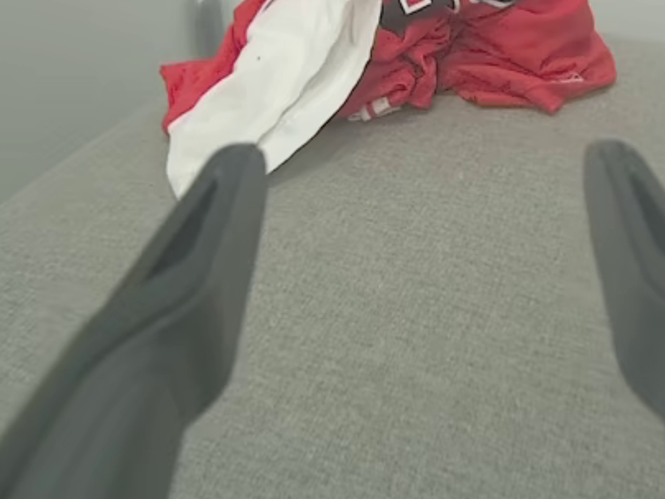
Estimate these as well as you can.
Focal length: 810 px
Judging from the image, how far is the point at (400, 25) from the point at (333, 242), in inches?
about 5.1 inches

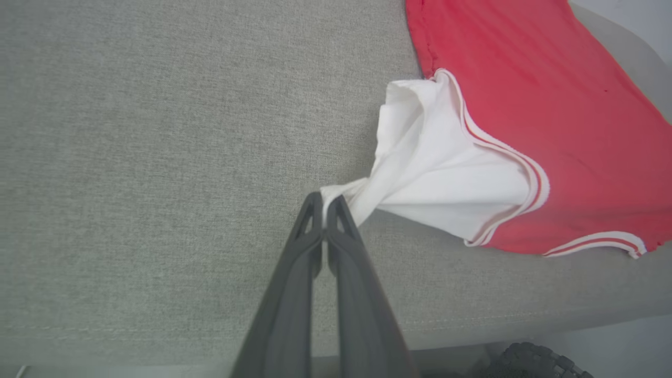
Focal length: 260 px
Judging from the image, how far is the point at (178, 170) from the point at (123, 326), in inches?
about 3.6 inches

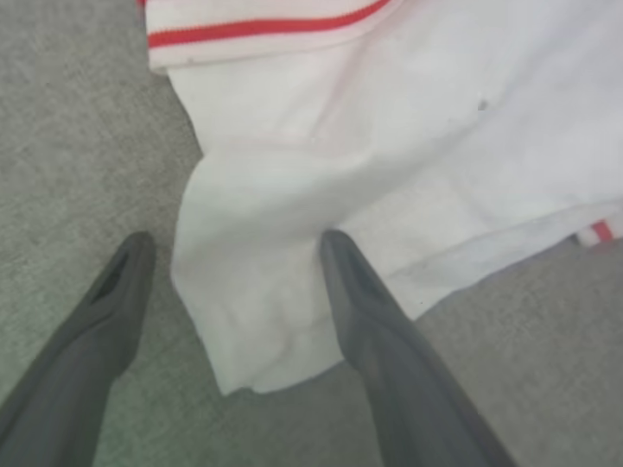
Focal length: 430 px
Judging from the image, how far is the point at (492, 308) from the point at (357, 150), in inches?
about 2.5 inches

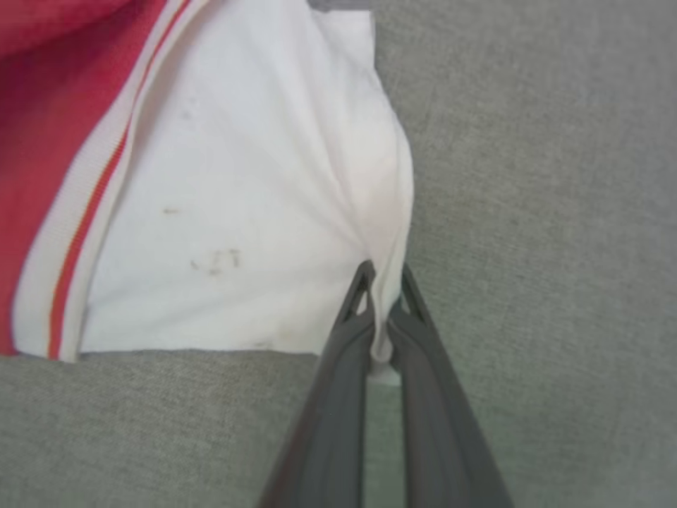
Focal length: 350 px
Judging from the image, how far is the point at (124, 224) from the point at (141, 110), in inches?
about 1.5 inches

